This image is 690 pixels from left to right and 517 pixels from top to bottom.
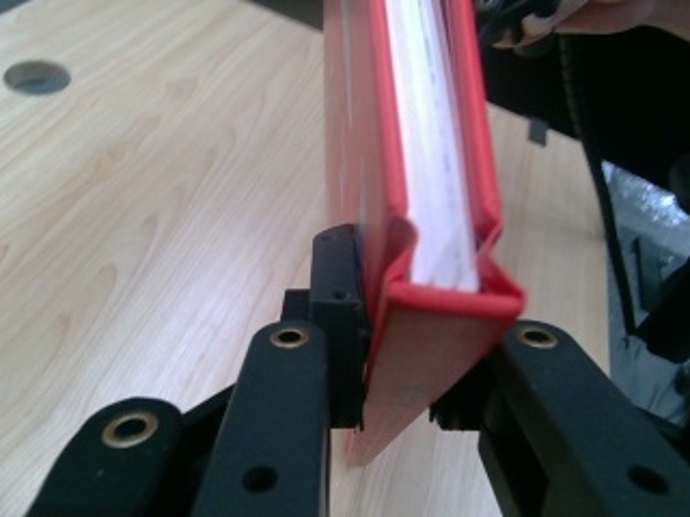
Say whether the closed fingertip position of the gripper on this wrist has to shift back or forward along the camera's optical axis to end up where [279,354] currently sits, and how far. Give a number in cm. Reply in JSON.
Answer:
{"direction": "back", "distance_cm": 3.9}

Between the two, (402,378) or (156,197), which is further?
(156,197)

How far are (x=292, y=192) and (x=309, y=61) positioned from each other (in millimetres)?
197

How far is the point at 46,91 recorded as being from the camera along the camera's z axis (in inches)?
15.02

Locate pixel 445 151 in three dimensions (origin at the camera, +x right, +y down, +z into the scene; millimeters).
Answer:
(14, -15, 66)

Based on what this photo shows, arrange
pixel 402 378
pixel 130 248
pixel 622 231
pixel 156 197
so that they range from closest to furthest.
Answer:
1. pixel 402 378
2. pixel 130 248
3. pixel 156 197
4. pixel 622 231

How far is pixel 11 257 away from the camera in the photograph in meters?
0.289

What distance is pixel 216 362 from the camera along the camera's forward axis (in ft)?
0.926

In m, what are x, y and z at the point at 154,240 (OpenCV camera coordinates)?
(-0.133, -0.013, 0.323)

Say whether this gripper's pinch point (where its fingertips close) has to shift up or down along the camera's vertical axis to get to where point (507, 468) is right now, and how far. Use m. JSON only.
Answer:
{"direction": "down", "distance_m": 0.032}

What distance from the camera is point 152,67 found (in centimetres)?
43.4

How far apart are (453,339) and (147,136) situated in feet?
1.234

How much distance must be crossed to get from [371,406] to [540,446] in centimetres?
3.9

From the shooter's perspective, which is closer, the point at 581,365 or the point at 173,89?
the point at 581,365

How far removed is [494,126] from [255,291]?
34.2cm

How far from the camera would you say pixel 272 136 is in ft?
1.369

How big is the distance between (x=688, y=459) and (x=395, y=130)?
0.059m

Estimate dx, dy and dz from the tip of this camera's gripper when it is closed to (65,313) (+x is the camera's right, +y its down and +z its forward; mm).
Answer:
(-176, 31, 165)

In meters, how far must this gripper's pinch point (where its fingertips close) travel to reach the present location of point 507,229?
0.336

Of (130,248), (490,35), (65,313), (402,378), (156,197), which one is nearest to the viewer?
(402,378)

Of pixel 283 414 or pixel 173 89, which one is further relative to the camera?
pixel 173 89

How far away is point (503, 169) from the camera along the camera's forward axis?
46.9 centimetres

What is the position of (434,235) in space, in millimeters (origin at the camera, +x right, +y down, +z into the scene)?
(12, -3, 62)

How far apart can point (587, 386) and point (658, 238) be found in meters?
1.782

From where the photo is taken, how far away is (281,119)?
1.422ft

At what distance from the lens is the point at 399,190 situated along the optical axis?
6.3cm

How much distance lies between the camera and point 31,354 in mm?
258
